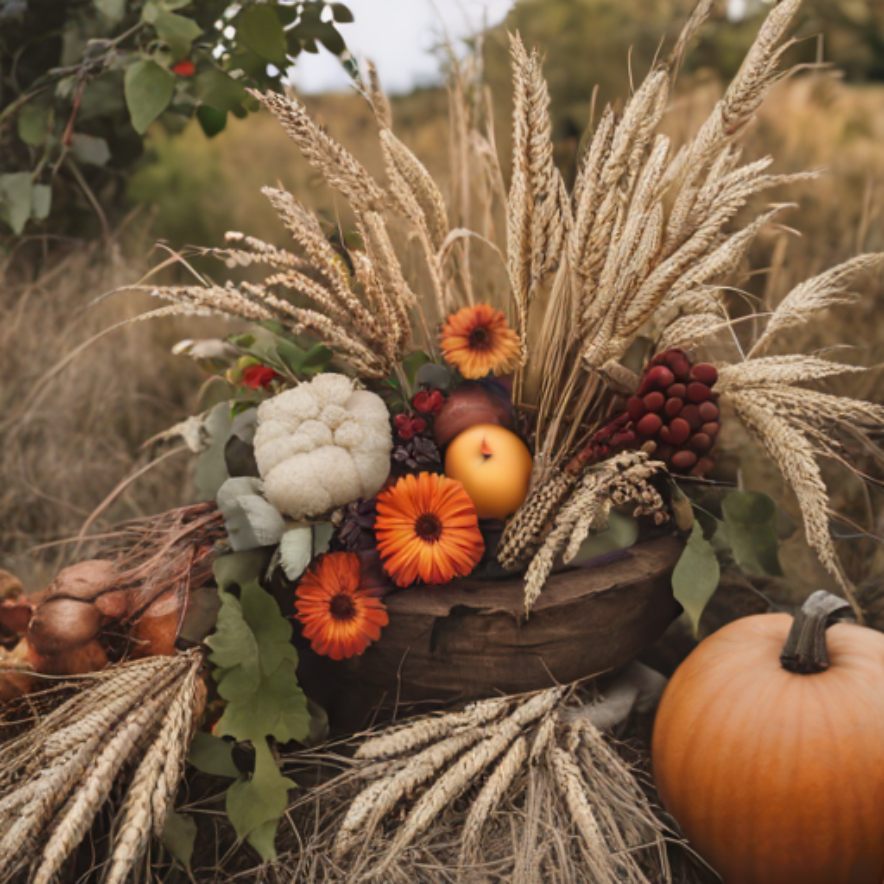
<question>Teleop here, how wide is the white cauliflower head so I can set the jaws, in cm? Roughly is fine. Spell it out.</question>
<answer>Ten centimetres.</answer>
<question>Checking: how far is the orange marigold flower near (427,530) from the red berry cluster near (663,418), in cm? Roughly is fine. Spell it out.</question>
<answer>Seventeen centimetres.</answer>
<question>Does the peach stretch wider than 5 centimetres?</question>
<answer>Yes.</answer>
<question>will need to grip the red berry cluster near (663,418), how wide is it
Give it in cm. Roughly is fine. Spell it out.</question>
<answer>Eight centimetres.</answer>
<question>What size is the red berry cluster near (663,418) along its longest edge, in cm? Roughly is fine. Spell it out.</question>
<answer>Eleven centimetres.</answer>
